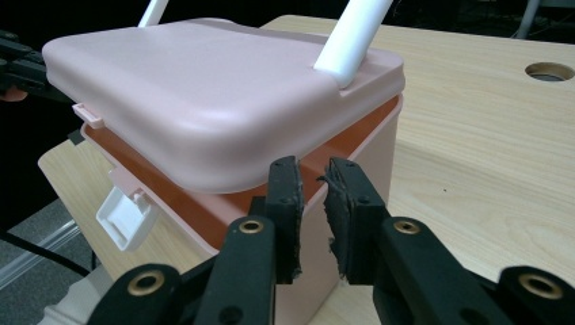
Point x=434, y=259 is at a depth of 6 centimeters.
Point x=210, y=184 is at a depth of 12 centimeters.
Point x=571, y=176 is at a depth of 27 centimeters.
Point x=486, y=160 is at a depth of 30 centimeters.
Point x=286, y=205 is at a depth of 7 centimeters.
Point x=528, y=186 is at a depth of 27 centimeters.
